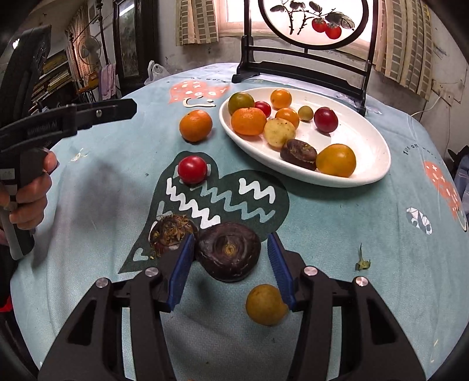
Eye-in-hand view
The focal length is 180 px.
- Judging by true size rather than image size, which is smaller: the orange mandarin or the red tomato at (192, 169)?
A) the red tomato
B) the orange mandarin
- A)
- Moving the red tomato at (192, 169) horizontally to reach the green leaf scrap: right or left?
A) right
B) left
- A)
- Which way must the green leaf scrap move to reach the dried husk, left or right?
A) left
B) right
- A)
- If the small yellow fruit at (265, 305) were picked up and set down at the red tomato at (192, 169), which way would it have moved across the image: left or right?
A) right
B) left
- B)
- The white oval plate at (369, 138) is fixed. To meet it, should the dark brown round fruit at (228, 251) go farther from the camera or closer to the camera? Pick one of those two.
A) closer
B) farther
- B)
- Along the camera's axes, how far is it from the dark brown round fruit at (228, 251) to the dried husk at (170, 231) in each of left/right, up/down and forward/back?
A) 43 mm to the right; 11 mm up; 8 mm forward
B) 43 mm to the left; 11 mm up; 8 mm forward
- B)
